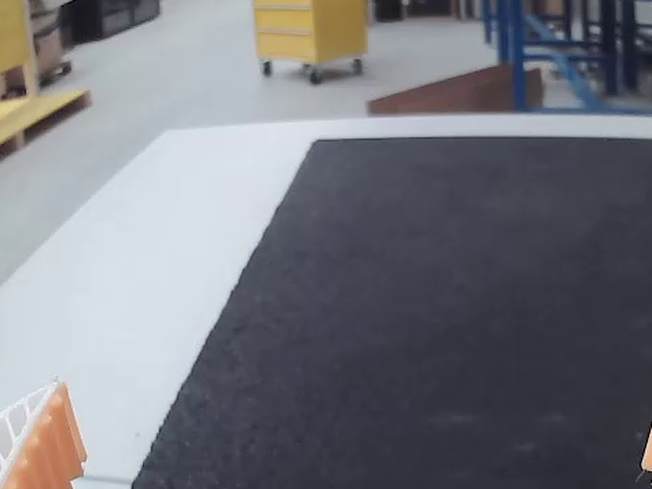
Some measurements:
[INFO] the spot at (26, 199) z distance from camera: 3.076 meters
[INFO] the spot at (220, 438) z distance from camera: 0.433 meters
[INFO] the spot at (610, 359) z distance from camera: 0.467 meters
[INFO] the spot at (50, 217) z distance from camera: 2.813 meters
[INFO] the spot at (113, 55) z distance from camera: 5.747 meters
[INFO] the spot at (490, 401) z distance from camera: 0.441 meters
